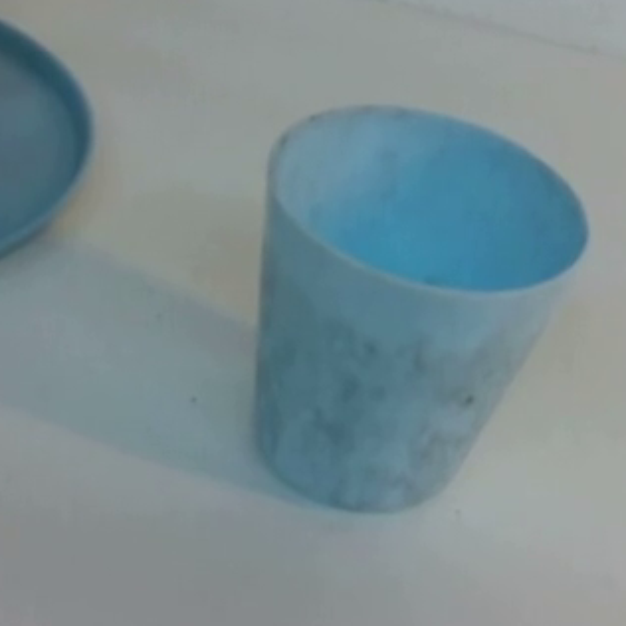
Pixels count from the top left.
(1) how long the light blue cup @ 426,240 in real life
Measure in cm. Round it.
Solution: 11 cm
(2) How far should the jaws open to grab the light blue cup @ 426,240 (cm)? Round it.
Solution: 7 cm
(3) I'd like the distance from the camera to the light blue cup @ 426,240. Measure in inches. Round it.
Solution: 13 in
